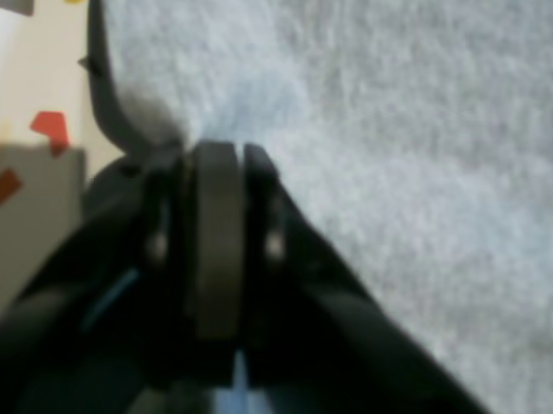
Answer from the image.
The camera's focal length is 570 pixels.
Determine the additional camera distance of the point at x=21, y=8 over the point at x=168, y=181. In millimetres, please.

Approx. 47 mm

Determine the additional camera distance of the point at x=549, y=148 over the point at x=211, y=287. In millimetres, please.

Approx. 57 mm

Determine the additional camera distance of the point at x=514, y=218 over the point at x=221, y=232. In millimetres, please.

Approx. 51 mm

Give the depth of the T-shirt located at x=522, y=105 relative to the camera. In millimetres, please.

Approx. 151 mm

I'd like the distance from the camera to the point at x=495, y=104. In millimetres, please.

Approx. 150 mm

